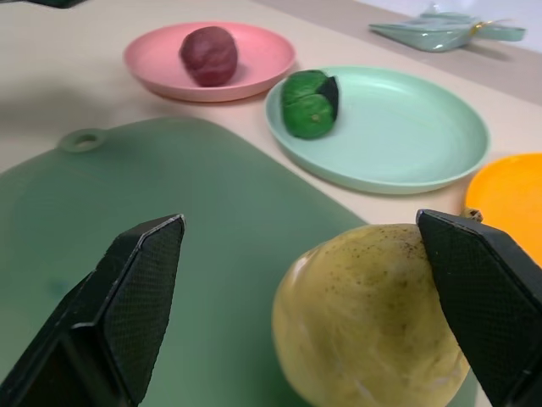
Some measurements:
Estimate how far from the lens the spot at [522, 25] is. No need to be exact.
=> 0.48 m
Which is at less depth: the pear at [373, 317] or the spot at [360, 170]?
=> The pear at [373, 317]
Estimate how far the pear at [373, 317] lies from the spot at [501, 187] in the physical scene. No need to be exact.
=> 0.22 m
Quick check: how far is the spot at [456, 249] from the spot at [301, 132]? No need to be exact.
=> 0.22 m
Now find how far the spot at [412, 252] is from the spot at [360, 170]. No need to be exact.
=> 0.18 m
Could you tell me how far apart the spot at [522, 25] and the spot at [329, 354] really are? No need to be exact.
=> 0.61 m
